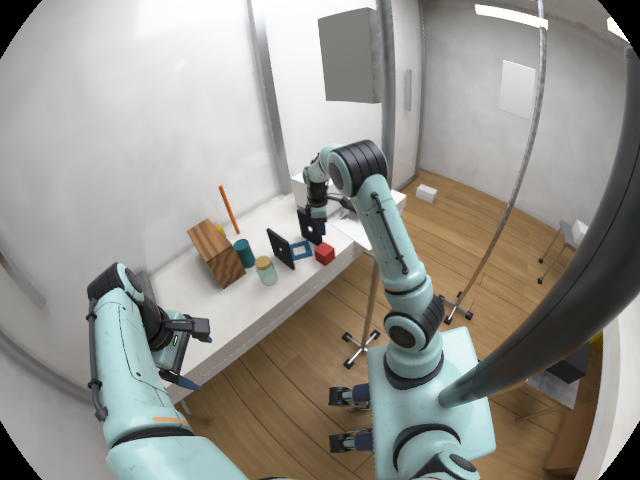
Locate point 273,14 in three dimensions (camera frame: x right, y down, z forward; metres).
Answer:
(-0.240, -1.163, 0.697)

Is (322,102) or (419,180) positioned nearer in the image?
(322,102)

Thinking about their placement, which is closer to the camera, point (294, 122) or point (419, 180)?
point (294, 122)

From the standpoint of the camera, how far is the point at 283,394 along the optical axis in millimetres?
1069

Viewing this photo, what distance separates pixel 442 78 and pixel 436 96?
278 millimetres

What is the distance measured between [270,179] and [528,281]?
2.308 metres

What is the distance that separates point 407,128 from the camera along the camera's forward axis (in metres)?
2.136

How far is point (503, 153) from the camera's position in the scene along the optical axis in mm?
1953

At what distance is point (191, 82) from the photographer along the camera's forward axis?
0.670m

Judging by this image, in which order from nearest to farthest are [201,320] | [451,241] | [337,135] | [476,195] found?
[201,320] < [337,135] < [451,241] < [476,195]

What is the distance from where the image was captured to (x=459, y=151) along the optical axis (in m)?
2.426

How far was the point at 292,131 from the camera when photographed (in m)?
1.186

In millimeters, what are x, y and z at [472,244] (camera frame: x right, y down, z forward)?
(1470, 43, 1785)

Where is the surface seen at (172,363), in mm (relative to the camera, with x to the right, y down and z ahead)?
(-219, 184, 242)

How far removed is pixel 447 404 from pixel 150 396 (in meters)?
0.468

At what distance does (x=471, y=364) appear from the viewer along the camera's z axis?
41.0cm

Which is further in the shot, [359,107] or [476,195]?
[476,195]

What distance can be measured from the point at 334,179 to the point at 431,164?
10.297 feet

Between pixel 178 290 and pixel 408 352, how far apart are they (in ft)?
3.044

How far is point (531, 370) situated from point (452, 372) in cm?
41.0

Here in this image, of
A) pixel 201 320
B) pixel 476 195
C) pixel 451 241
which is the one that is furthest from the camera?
pixel 476 195

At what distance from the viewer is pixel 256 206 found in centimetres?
125.3

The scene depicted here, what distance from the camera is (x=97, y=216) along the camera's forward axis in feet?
1.981
